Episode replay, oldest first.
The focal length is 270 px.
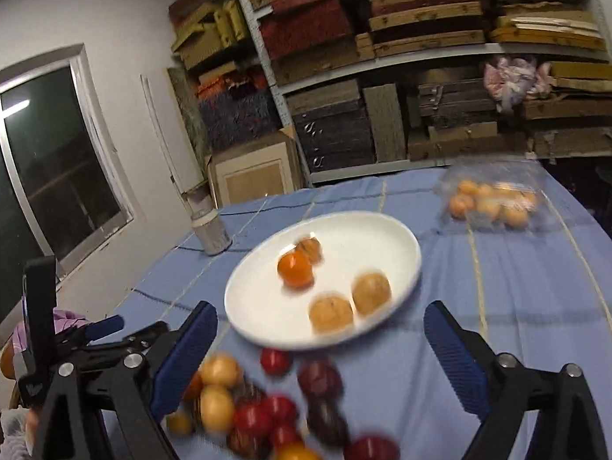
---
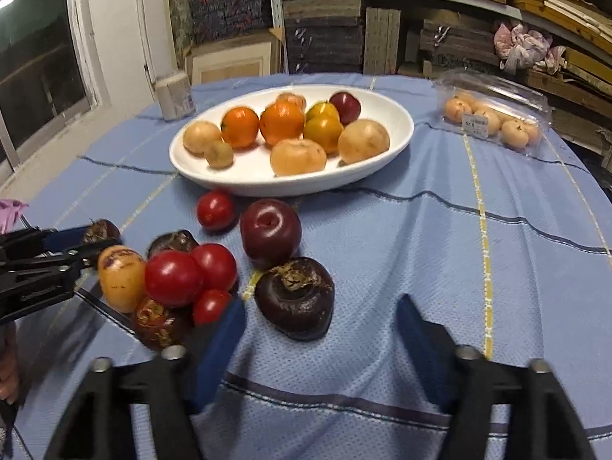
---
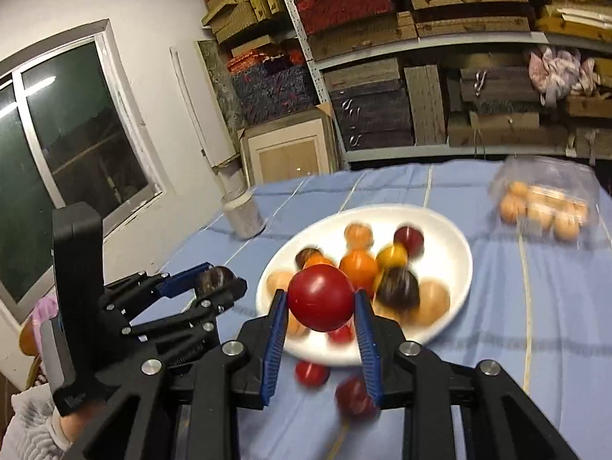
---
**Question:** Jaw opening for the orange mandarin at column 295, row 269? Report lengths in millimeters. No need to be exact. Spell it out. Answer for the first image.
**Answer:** forty-two millimetres

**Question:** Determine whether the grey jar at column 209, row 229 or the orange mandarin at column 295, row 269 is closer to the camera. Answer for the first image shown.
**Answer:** the orange mandarin

